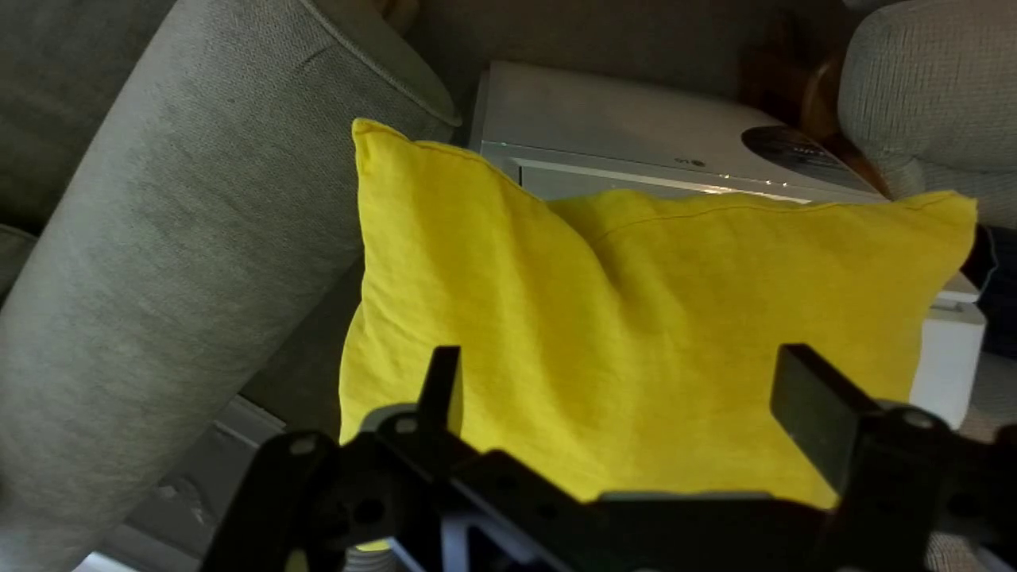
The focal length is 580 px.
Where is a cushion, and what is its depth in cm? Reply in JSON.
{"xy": [674, 318], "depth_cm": 31.7}
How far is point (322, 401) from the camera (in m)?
1.235
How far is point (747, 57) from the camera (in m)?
1.179
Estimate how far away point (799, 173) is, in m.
0.646
